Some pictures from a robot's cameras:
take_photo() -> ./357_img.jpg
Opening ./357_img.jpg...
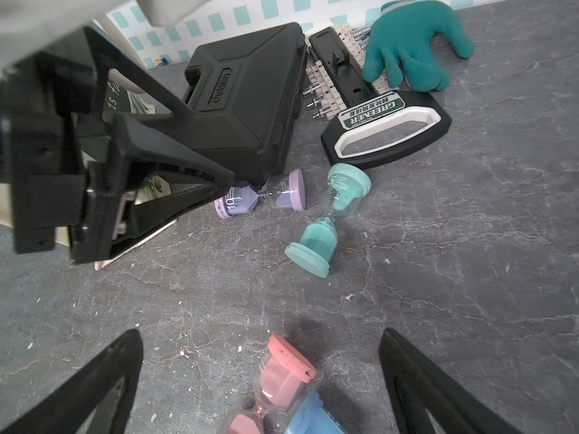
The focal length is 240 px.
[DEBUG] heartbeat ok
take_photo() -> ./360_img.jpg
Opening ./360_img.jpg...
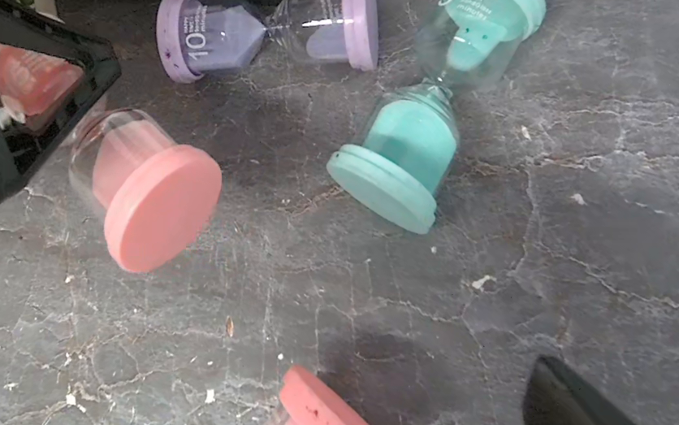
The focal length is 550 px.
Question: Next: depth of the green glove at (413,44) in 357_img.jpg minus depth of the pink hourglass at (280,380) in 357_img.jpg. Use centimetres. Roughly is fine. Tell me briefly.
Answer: Around 14 cm deeper.

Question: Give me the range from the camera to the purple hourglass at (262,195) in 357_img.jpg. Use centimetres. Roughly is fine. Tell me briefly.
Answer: It's roughly 31 cm from the lens.

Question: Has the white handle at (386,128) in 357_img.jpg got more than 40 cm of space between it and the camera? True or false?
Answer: false

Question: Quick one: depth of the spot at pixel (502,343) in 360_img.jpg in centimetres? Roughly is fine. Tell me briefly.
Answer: Roughly 22 cm from the viewpoint.

